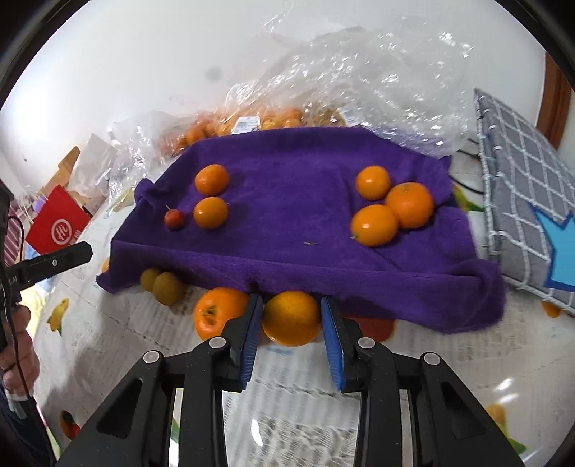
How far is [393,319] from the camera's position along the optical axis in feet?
0.436

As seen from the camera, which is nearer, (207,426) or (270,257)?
(207,426)

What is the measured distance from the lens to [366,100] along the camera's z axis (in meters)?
0.239

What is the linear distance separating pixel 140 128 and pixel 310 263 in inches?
13.96

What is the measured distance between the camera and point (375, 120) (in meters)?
0.231

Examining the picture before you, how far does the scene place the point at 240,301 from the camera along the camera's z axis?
13.0cm

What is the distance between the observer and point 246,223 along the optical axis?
207 mm

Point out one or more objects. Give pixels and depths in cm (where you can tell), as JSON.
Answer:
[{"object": "purple towel", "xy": [298, 201], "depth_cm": 21.4}, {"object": "red bag", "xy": [58, 225]}, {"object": "small red fruit", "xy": [173, 219], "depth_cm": 21.3}, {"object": "grey checked cushion", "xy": [528, 208]}]

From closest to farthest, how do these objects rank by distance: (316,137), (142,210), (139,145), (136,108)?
(142,210) → (316,137) → (139,145) → (136,108)

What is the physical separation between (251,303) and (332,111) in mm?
288

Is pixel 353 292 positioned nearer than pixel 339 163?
Yes

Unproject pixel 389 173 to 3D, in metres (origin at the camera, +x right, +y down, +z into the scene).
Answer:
(0.106, -0.077, 0.214)

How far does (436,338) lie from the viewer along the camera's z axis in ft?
0.382

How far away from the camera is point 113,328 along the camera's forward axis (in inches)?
6.22

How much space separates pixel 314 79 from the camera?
11.41 inches

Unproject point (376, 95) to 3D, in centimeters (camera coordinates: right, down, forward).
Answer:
(11.5, -20.3, 23.4)

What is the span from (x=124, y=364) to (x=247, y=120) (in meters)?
0.387

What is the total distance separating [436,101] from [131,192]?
0.493 metres
